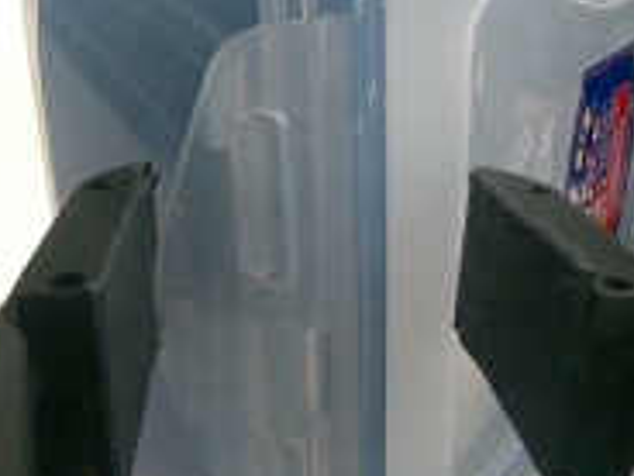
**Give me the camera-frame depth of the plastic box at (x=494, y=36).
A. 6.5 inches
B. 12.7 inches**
A

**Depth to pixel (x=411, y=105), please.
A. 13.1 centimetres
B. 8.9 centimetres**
A

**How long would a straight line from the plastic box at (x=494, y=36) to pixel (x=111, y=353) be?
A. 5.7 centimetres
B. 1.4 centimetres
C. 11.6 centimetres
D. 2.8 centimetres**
C

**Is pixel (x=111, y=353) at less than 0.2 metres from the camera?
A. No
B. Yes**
B

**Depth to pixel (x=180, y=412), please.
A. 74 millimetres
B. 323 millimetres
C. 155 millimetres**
C

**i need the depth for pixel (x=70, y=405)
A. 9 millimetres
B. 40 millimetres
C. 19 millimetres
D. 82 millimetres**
D

